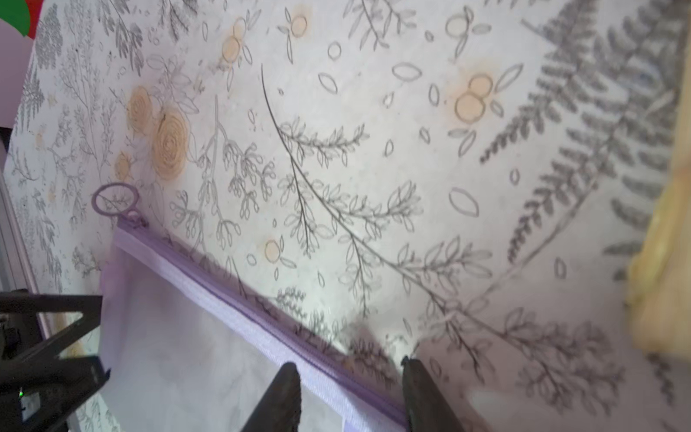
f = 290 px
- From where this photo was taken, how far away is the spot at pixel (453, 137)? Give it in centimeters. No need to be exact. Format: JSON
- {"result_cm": 9}
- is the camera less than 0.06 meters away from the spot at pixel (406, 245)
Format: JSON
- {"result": false}
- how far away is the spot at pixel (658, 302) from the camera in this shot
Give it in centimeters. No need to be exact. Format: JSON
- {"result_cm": 6}
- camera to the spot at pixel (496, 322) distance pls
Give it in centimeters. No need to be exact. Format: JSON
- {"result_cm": 9}
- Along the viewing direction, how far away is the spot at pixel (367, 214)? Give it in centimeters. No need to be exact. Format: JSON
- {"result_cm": 11}
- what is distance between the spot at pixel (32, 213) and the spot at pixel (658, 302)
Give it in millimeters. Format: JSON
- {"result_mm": 441}
